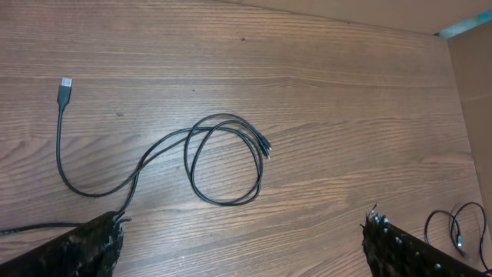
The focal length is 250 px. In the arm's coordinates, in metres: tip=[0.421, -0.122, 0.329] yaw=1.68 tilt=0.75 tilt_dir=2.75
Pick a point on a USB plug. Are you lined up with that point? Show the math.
USB plug: pixel (65, 86)
Where the gripper would land if it went straight down: (158, 194)
Offset right in the image ≈ -0.142 m
Offset up in the image ≈ 0.155 m
Image right, in the arm's axes = (cos(yaw), sin(yaw)) = (cos(1.68), sin(1.68)) = (-0.109, 0.994)
Image up, in the arm's axes = (-sin(yaw), cos(yaw)) = (-0.994, -0.109)
Move = offset right * image right + offset up * image up = -0.142 * (-0.109, 0.994) + 0.155 * (-0.994, -0.109) = (-0.139, -0.158) m
New position = tip + move = (0.421, -0.122) + (-0.139, -0.158) = (0.282, -0.280) m
Length of the move = sqrt((-0.139)^2 + (-0.158)^2) = 0.210 m
Lined up (within 0.02 m)? 0.210 >= 0.02, so no
